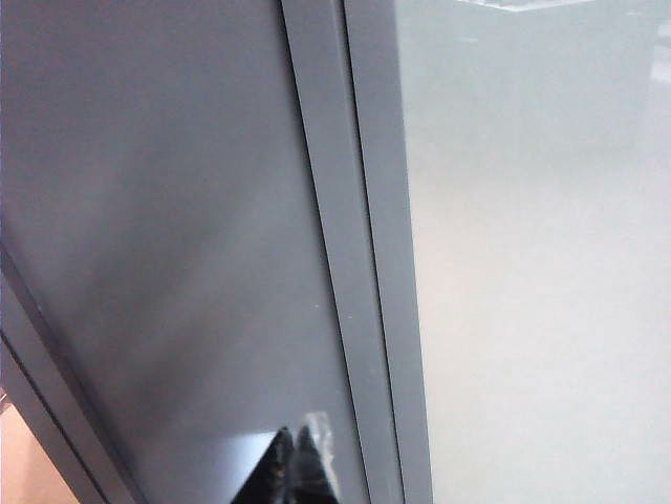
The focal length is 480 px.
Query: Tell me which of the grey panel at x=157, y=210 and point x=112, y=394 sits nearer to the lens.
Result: the grey panel at x=157, y=210
